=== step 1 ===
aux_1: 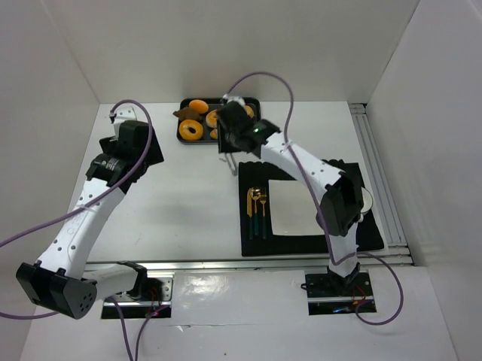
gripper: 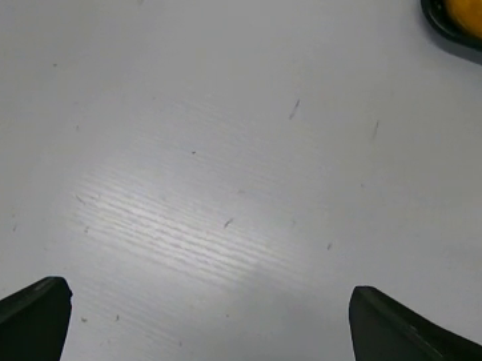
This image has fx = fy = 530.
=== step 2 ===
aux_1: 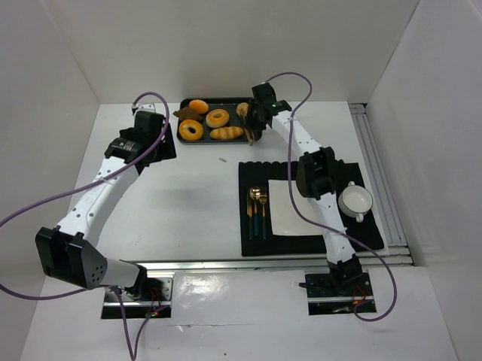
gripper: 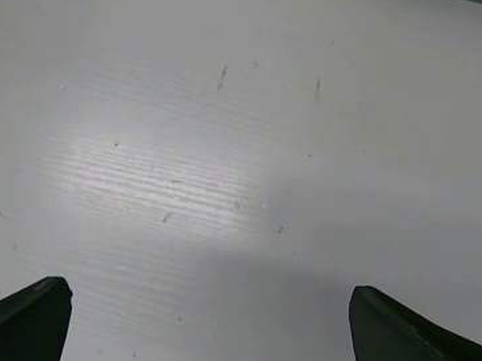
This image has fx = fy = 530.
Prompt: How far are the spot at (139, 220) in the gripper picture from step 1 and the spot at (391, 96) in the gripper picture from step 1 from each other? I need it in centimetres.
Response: 21.7

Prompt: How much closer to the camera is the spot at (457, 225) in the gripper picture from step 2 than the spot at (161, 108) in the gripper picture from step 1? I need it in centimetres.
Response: 6.8

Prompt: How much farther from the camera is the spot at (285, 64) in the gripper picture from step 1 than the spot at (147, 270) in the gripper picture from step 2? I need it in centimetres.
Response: 6.7

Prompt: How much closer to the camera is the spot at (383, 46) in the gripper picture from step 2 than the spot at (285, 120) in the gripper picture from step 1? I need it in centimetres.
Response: 5.5

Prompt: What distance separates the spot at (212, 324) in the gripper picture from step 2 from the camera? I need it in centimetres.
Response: 35.0

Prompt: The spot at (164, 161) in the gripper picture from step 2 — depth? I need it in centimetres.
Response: 35.8

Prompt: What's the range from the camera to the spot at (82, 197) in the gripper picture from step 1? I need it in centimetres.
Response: 40.3

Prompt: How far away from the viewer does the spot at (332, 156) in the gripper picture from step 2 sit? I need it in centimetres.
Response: 35.4

